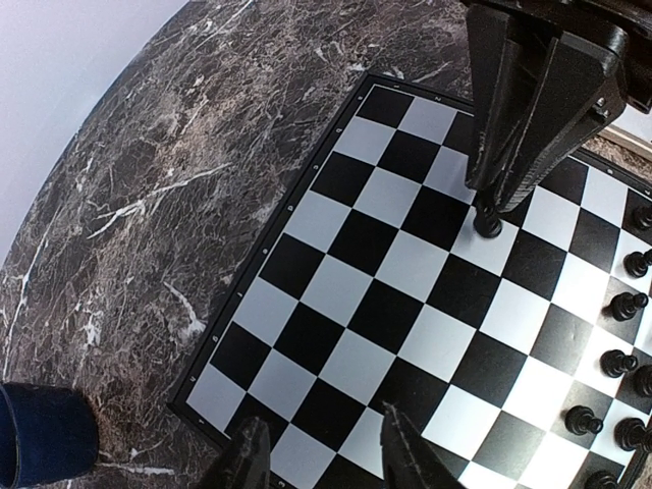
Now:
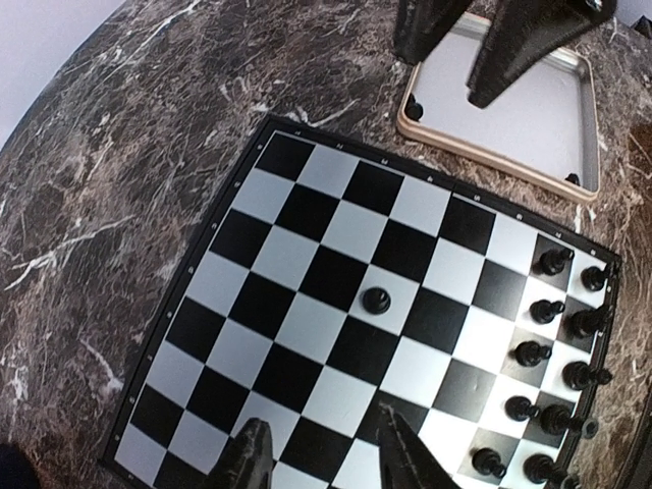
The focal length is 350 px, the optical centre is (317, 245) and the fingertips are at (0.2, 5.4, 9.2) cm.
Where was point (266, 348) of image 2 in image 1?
[365, 285]
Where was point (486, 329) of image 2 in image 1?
[582, 277]
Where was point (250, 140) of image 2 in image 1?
[348, 94]
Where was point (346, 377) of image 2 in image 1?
[446, 317]
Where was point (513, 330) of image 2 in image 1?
[608, 281]
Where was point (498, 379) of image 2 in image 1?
[594, 330]
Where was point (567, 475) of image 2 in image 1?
out of view
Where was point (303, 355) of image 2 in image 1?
[403, 292]
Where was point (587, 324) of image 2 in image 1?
out of view
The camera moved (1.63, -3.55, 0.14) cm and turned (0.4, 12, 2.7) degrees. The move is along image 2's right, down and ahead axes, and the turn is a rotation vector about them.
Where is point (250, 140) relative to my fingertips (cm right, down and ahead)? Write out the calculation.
Same point in image 1: (348, 94)
Lens distortion: too large to triangulate
Depth ≈ 25.7 cm
Right of the camera ≈ -5.2 cm
Down from the camera ≈ -8.1 cm
From the fingertips = (right, down, depth) - fingertips = (-5.2, -8.1, 25.7) - (0.2, 5.4, 9.2) = (-5.4, -13.5, 16.5) cm
Between the fingers? no
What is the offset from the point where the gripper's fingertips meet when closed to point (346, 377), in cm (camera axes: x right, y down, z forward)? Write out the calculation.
Same point in image 1: (446, 317)
Lens distortion: small
Corrected for the turn = (446, 317) rotated by (-0.4, -12, -2.7) degrees = (371, 312)
Disparity in y = 312 - 377 = -65 px
Pixels from centre = 312 - 245 = 67 px
Depth = (focal length * move down - pixels from centre * move ahead) / disparity = (350 * (-3.55) - 67 * 0.14) / (-65) = (-1242.5 - 9.38) / (-65) = -1251.88 / (-65) = 19.3 cm
Right of the camera ≈ 1.7 cm
Down from the camera ≈ 7.6 cm
From the fingertips = (right, down, depth) - fingertips = (1.7, 7.6, 19.3) - (0.2, 5.4, 9.2) = (1.5, 2.2, 10.1) cm
Between the fingers? no
